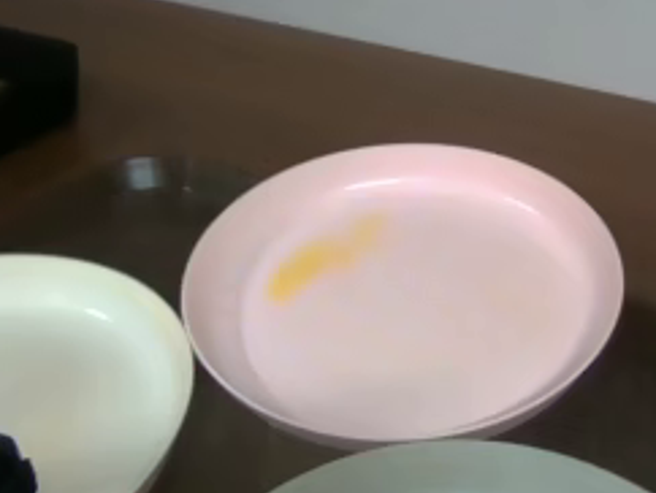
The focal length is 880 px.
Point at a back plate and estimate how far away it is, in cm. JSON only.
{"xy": [397, 288], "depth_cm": 40.3}
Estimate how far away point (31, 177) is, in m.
0.500
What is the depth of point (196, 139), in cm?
55.3
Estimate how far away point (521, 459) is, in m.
0.300
